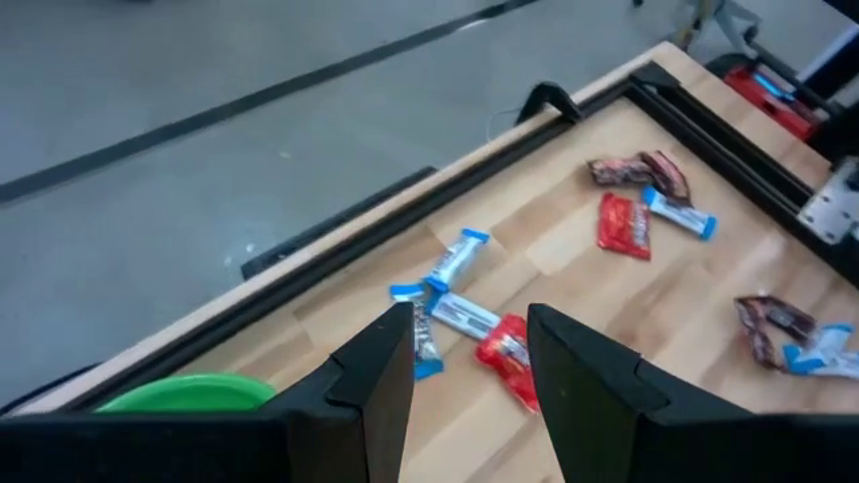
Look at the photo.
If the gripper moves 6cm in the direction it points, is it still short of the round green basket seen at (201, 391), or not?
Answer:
Yes.
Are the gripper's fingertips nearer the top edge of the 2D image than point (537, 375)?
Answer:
Yes.
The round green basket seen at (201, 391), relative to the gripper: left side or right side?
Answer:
Left.
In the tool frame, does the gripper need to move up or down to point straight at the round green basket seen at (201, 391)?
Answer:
Down.
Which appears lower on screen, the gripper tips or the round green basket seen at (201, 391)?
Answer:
The round green basket seen at (201, 391).
